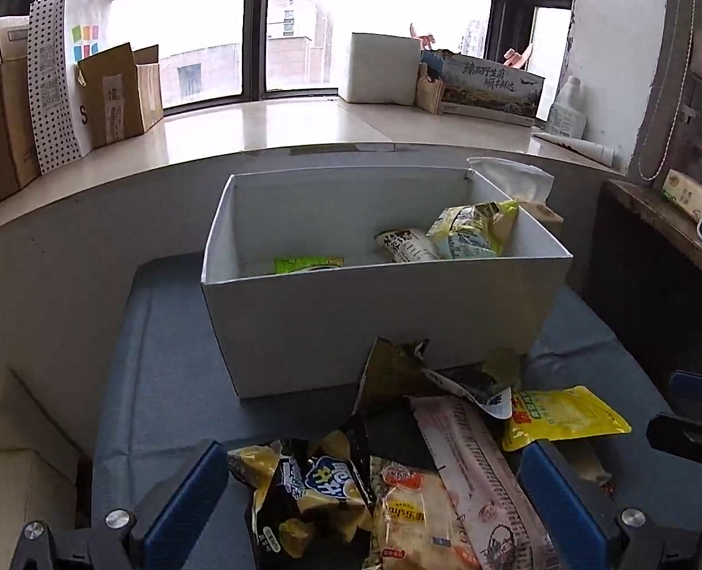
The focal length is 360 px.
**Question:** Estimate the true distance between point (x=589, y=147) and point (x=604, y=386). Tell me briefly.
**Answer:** Close to 587 millimetres.

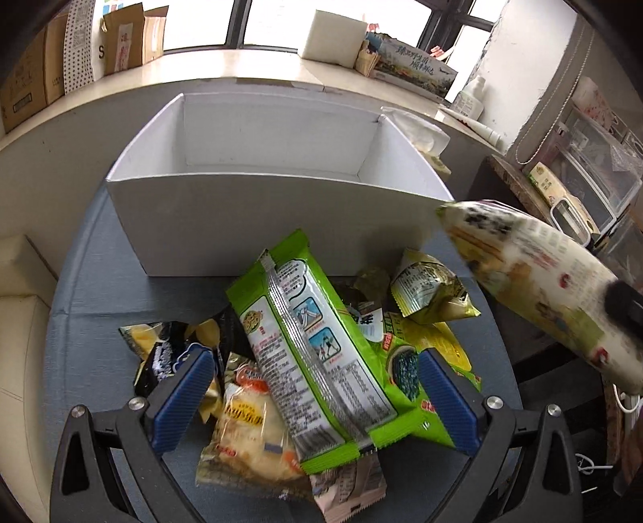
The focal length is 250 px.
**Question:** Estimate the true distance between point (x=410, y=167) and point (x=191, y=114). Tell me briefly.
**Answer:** Close to 291 millimetres.

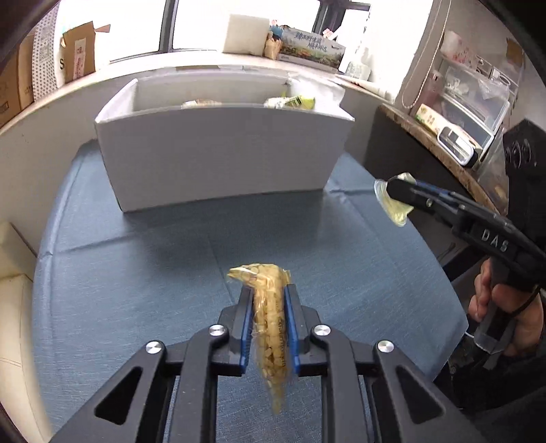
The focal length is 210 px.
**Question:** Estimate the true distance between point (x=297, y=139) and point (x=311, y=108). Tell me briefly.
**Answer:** Close to 122 millimetres.

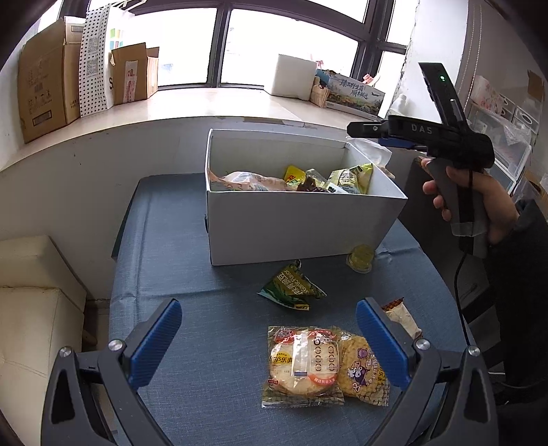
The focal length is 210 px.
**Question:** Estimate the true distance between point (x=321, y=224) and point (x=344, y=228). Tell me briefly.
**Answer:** Close to 41 millimetres.

